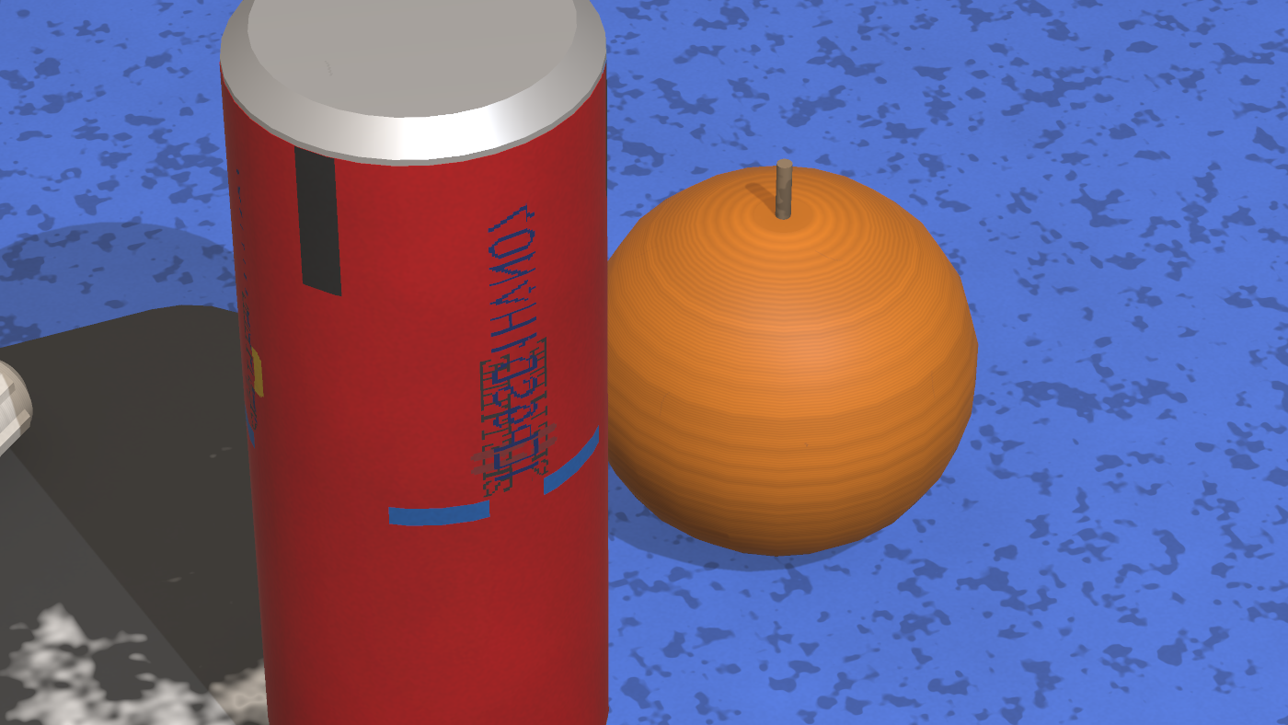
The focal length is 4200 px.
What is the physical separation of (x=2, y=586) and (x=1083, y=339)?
0.637 feet

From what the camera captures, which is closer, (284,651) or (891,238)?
(284,651)

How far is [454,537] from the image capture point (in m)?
0.599

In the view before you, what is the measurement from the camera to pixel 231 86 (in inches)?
22.37

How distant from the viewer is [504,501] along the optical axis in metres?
0.597

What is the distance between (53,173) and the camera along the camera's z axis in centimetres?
77.6

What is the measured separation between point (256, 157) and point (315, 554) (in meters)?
0.068

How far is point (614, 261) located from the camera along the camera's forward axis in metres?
0.679

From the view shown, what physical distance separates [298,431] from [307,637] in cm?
4.0

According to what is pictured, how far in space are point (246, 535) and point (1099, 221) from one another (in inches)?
6.85

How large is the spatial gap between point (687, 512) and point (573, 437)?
74mm

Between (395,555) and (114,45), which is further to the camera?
(114,45)

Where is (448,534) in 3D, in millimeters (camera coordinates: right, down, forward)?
(-28, 24, 598)

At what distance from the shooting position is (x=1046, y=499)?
706 mm

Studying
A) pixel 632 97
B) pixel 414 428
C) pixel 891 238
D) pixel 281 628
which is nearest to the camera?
pixel 414 428

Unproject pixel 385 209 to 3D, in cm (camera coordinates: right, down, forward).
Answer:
(-3.4, -2.0, 56.1)

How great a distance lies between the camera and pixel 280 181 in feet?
1.857

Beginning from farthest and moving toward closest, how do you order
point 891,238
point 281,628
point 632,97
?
1. point 632,97
2. point 891,238
3. point 281,628

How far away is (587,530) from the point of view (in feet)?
2.022

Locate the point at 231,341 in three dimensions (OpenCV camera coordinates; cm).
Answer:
(-7.2, -0.4, 73.3)

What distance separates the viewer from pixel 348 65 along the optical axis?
565mm

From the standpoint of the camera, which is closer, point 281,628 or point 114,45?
point 281,628

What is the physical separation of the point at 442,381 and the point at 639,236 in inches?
4.04
